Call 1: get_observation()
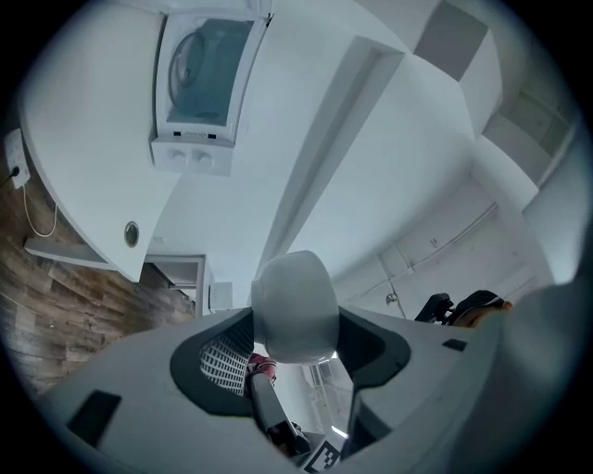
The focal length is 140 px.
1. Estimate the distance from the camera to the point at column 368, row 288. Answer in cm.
209
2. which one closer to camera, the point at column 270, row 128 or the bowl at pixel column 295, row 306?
bowl at pixel column 295, row 306
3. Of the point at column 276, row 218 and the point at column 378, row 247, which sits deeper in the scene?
point at column 378, row 247
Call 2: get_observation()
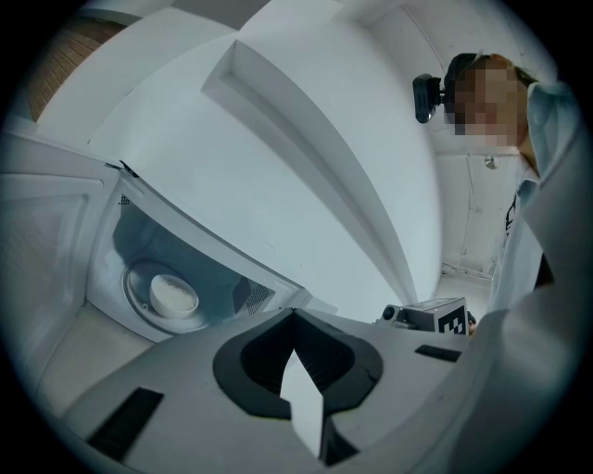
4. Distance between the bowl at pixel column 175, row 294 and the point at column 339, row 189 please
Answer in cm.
71
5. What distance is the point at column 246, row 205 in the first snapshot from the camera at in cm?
89
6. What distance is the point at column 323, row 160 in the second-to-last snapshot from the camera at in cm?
74
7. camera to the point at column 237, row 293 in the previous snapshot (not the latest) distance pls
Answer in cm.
248
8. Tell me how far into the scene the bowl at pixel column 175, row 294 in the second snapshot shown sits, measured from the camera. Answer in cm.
21
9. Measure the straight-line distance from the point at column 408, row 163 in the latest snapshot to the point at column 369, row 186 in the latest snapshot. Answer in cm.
52
